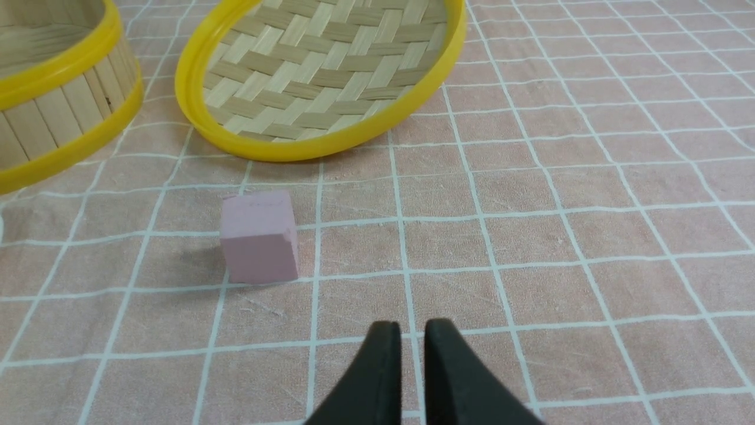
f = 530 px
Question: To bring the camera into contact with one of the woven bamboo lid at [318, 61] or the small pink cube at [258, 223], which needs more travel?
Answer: the woven bamboo lid

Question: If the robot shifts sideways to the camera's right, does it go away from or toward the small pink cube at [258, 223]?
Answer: away from

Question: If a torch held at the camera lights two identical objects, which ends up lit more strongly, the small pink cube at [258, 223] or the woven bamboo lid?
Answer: the small pink cube

